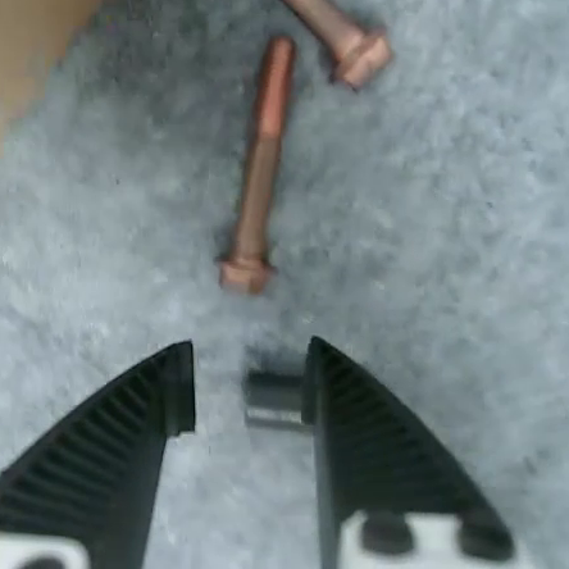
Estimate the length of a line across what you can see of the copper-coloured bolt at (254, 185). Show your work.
Actual span ≈ 7.6 cm
Edge pixels: (243, 292), (271, 37)
Span in the image = √((271 − 243)² + (292 − 37)²) = 257 px
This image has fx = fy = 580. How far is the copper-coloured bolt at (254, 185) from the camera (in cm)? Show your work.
Depth = focal length × actual span ÷ span in the image = 580 × 7.6 ÷ 257 = 17.2 cm
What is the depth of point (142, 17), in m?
0.18
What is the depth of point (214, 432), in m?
0.21
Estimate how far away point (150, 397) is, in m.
0.11
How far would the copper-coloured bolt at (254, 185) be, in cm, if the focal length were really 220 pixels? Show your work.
Depth = focal length × actual span ÷ span in the image = 220 × 7.6 ÷ 257 = 6.5 cm
